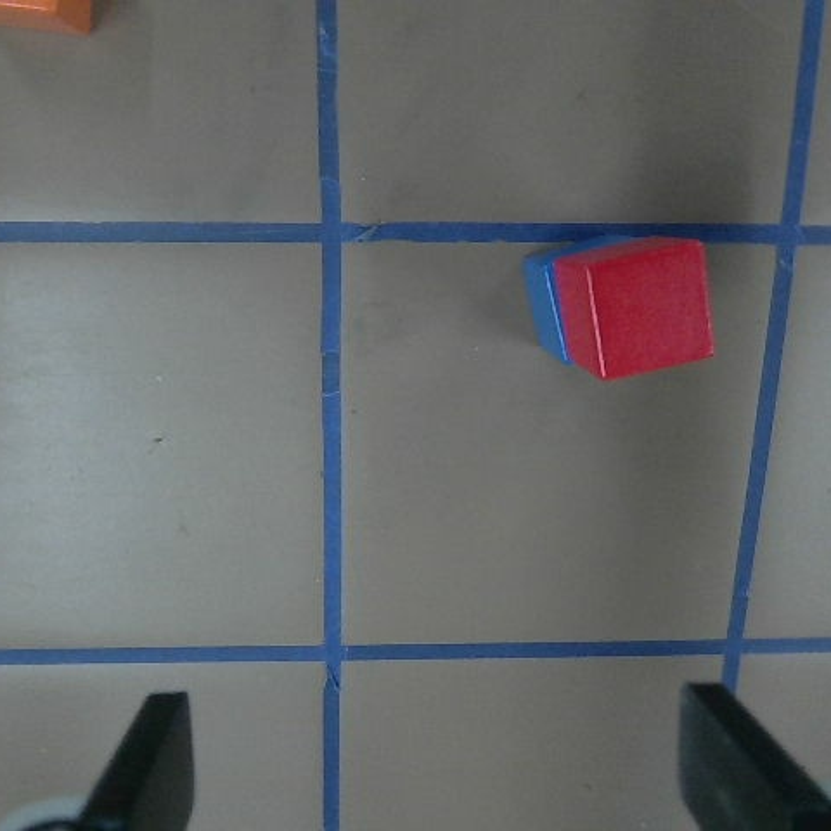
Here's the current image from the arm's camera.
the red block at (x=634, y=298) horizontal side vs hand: right
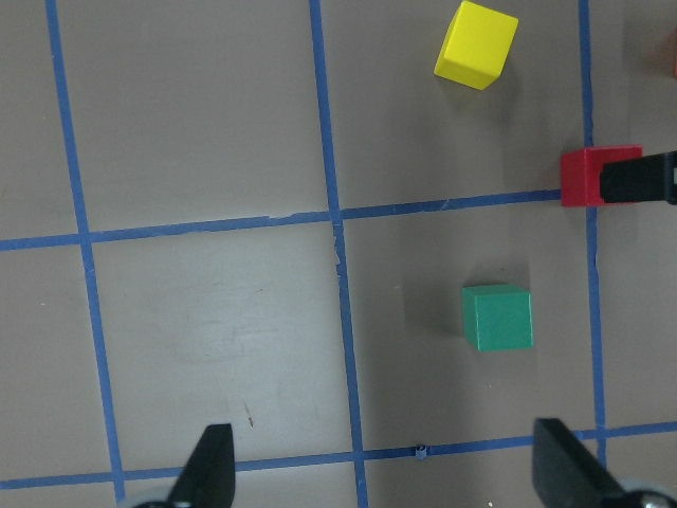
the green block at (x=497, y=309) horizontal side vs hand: right
